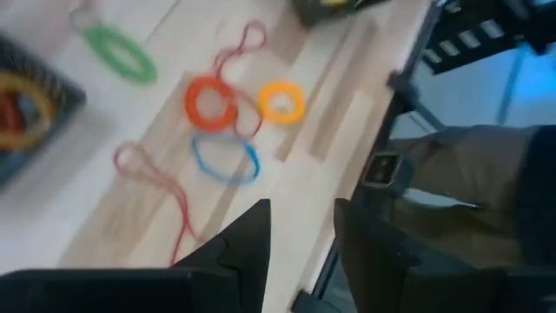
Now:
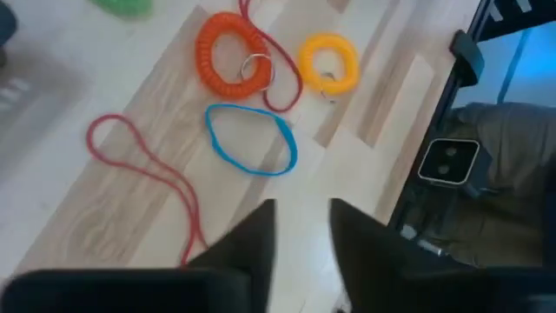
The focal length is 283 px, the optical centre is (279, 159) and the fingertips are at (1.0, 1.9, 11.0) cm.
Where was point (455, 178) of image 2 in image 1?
[386, 181]
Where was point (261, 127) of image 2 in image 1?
[232, 149]
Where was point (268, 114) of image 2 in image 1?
[237, 140]
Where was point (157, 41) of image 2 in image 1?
[160, 96]
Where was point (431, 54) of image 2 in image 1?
[371, 89]
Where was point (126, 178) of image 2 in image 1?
[139, 186]
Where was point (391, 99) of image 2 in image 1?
[337, 124]
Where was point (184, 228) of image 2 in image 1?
[178, 221]
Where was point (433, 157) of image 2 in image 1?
[373, 167]
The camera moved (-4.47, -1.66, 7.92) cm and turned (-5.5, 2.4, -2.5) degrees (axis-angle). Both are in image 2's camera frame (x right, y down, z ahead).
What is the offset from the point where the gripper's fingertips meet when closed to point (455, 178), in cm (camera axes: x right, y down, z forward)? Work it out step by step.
In image 1: (386, 181)
Lens distortion: small
Without the rotation = (386, 181) rotated by (5.5, -2.4, 2.5) degrees = (372, 158)
Shift in x = 372 - 455 = -83 px
Pixels from centre = 372 - 279 = 93 px
Depth = (focal length * move right - pixels from centre * move ahead) / shift = (283 * (-4.47) - 93 * 7.92) / (-83) = (-1265.01 - 736.56) / (-83) = -2001.57 / (-83) = 24.1 cm
Right of the camera: about 15.1 cm
Down from the camera: about 1.7 cm
From the fingertips = (right, down, depth) - fingertips = (15.1, 1.7, 24.1) - (1.0, 1.9, 11.0) = (14.1, -0.2, 13.1) cm
Between the fingers? no
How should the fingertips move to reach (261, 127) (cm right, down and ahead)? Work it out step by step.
In image 1: (232, 149)
Lens distortion: small
Without the rotation = (232, 149) rotated by (5.5, -2.4, 2.5) degrees = (220, 119)
Shift in x = 220 - 261 = -41 px
Pixels from centre = 220 - 279 = -59 px
Depth = (focal length * move right - pixels from centre * move ahead) / shift = (283 * (-4.47) - (-59) * 7.92) / (-41) = (-1265.01 - (-467.28)) / (-41) = -797.73 / (-41) = 19.5 cm
Right of the camera = (x - centre x) * depth / focal length = (261 - 279) * 19.5 / 283 = -1.2 cm
Down from the camera = (y - centre y) * depth / focal length = (127 - 159) * 19.5 / 283 = -2.2 cm
From the fingertips = (right, down, depth) - fingertips = (-1.2, -2.2, 19.5) - (1.0, 1.9, 11.0) = (-2.2, -4.1, 8.5) cm
Between the fingers? no
